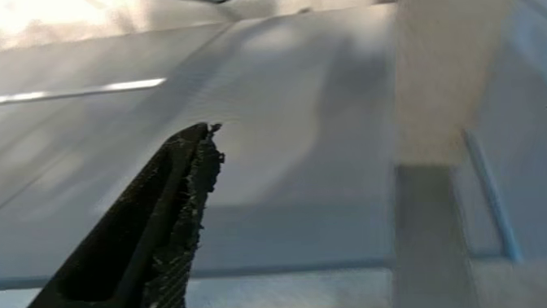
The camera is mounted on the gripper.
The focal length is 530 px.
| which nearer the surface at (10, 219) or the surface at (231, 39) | surface at (10, 219) |
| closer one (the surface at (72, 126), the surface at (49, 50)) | surface at (72, 126) |
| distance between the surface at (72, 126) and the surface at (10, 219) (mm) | 181 |
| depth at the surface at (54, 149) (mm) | 476 |
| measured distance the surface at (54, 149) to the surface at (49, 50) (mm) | 541 |
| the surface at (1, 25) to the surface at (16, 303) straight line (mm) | 942 |
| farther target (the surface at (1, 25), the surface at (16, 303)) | surface at (1, 25) |
